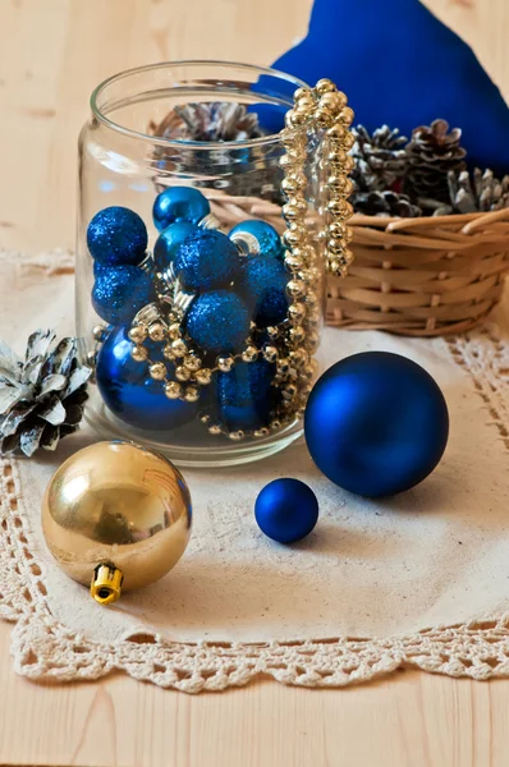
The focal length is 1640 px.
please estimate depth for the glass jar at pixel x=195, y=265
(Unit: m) 0.674 metres
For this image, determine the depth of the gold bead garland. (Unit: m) 0.693 metres
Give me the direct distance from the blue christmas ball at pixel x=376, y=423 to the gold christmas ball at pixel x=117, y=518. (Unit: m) 0.119 metres
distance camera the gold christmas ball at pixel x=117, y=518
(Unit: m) 0.624 metres
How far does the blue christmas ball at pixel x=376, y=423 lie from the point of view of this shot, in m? 0.674 metres
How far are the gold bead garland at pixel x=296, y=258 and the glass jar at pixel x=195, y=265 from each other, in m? 0.046 metres
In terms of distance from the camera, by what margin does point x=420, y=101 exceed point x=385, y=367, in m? 0.170 metres
